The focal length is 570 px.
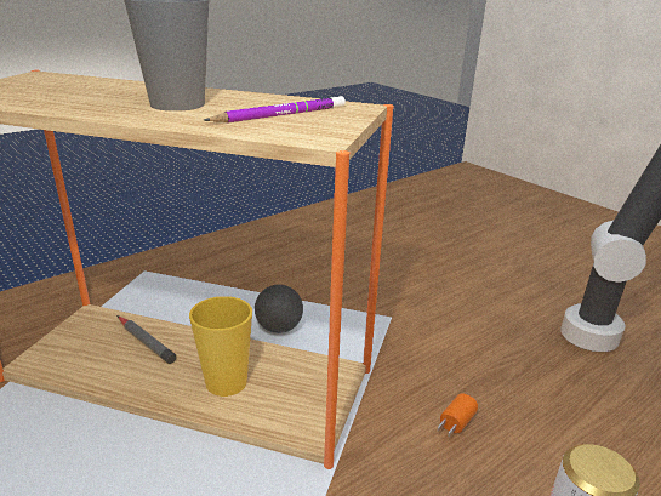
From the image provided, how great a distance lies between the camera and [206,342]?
599mm

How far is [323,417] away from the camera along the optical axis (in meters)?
0.615

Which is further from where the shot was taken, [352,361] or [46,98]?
[352,361]

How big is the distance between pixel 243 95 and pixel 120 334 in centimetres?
36.4

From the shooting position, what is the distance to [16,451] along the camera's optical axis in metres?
0.571

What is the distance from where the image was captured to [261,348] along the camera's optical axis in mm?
724

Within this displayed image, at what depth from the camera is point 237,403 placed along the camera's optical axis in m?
0.631

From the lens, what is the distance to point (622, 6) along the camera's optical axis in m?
1.116

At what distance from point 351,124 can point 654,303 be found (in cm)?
64.7

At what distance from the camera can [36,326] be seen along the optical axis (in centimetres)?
77.1

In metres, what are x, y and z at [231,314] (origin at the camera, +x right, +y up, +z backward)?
(-0.115, -0.078, -0.653)

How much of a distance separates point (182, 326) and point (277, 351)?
0.461 ft

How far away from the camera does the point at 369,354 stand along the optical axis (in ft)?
2.270

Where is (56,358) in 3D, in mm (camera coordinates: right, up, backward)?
(-340, -137, -692)

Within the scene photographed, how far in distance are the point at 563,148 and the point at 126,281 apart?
0.957m

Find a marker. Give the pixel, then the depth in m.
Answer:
(148, 340), 0.710 m

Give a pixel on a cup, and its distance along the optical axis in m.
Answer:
(171, 49), 0.489 m

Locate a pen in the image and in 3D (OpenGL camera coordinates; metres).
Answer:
(278,109), at (-0.046, 0.120, -0.507)
